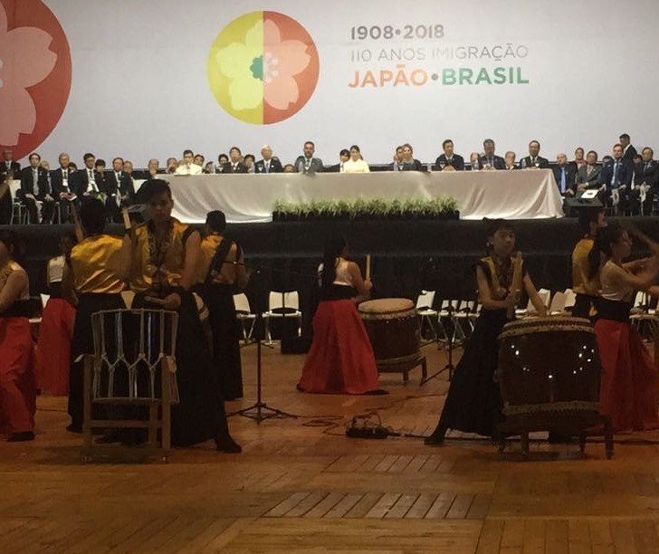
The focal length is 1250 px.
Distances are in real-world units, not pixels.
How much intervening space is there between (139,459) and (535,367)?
2.32 meters

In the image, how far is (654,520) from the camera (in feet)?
17.0

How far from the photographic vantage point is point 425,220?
55.3 feet

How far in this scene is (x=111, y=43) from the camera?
2071 centimetres

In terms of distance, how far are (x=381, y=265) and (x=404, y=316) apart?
5.71 m

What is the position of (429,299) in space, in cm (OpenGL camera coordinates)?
(132, -29, -1657)

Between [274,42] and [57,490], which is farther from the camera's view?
[274,42]

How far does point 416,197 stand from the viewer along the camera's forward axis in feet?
55.8

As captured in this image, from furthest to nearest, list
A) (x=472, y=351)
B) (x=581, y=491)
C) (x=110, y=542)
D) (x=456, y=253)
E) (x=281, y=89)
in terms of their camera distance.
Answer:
(x=281, y=89)
(x=456, y=253)
(x=472, y=351)
(x=581, y=491)
(x=110, y=542)

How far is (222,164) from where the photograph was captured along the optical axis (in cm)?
1916

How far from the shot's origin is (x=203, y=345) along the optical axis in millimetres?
7511

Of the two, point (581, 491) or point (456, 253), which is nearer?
point (581, 491)

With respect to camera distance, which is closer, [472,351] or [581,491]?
[581,491]

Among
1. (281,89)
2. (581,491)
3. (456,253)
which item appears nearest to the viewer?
(581,491)

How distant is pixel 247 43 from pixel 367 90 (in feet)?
7.00

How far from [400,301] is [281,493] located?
229 inches

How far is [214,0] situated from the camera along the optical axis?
2048 cm

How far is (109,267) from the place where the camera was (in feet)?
25.3

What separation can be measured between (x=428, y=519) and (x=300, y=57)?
1568 cm

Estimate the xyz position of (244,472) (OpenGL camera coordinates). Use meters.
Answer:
(-0.45, -1.03, -6.64)

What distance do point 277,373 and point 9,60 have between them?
10.4 m

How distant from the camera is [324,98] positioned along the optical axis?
66.1ft

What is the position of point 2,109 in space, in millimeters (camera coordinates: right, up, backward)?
(-5427, 2771, -20813)
